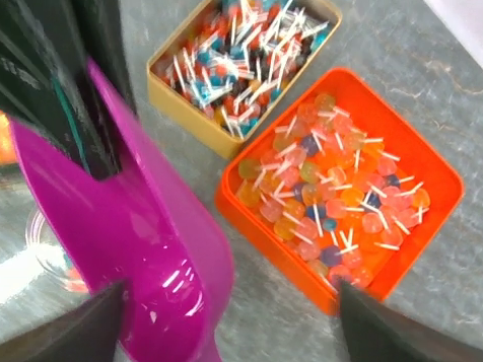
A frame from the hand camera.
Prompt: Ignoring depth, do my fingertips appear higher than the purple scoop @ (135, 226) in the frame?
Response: No.

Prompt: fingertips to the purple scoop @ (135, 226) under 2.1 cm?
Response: No.

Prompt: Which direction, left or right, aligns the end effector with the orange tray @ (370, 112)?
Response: Right.

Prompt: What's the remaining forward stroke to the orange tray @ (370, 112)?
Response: 11.2 in.

